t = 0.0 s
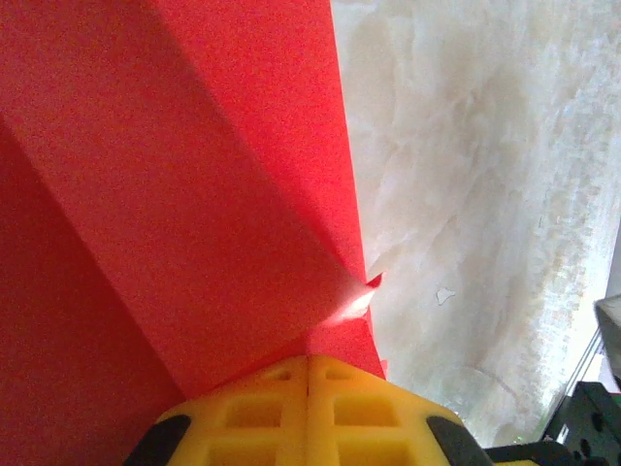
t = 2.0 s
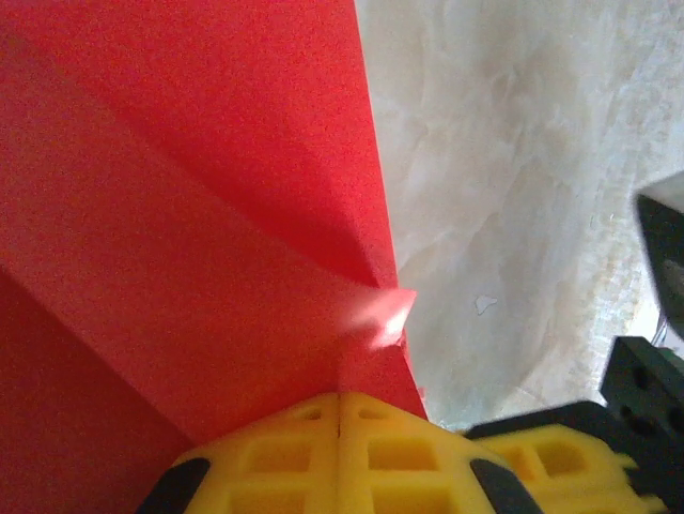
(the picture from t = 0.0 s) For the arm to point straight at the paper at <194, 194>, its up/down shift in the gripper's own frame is 0.051 m up.
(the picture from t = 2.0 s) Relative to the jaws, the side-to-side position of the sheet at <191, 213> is 0.022 m to the left.
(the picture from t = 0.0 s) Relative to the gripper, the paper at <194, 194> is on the left.
